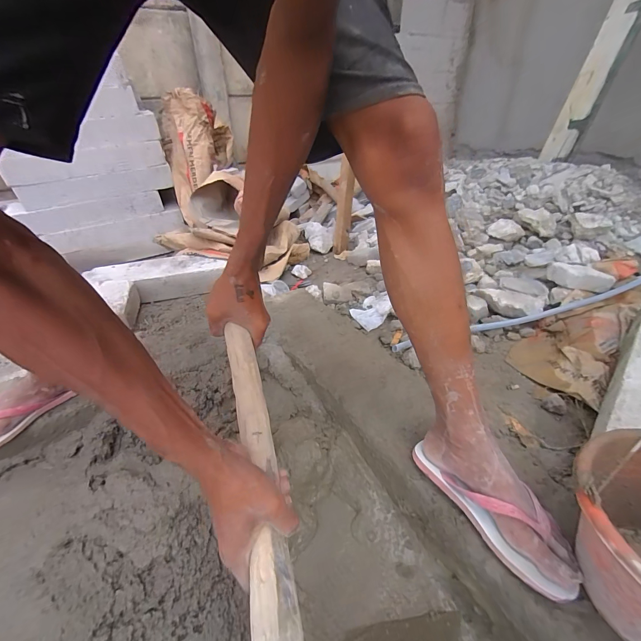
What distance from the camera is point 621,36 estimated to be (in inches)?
56.35

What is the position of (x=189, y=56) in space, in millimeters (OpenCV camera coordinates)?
(-734, -1479, 1819)

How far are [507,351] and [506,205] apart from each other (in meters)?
0.853

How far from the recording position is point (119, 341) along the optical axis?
0.292m

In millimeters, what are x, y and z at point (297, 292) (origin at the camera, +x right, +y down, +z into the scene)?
(-77, -96, 1106)

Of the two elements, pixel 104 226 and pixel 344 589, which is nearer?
pixel 344 589

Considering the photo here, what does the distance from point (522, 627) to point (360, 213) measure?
1687 mm

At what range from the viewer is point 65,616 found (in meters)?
0.436

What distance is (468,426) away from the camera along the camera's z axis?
0.469m

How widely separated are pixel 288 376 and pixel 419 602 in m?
0.489

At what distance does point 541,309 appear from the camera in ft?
3.108

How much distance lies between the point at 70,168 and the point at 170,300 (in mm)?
664

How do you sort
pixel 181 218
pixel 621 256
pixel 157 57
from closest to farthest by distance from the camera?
pixel 621 256 < pixel 181 218 < pixel 157 57

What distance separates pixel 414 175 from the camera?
35.4 centimetres

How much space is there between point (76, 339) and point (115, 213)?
1418 millimetres

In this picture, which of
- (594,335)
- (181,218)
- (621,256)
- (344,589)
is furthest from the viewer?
(181,218)

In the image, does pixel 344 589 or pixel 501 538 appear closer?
pixel 501 538

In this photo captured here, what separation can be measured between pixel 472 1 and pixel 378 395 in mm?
2638

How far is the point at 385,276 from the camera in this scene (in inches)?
17.74

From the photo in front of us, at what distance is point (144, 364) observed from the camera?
0.302m

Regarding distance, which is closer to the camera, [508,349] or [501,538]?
[501,538]

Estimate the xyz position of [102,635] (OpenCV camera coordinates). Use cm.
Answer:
(-29.2, 42.2, 43.5)

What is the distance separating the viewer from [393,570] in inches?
20.27
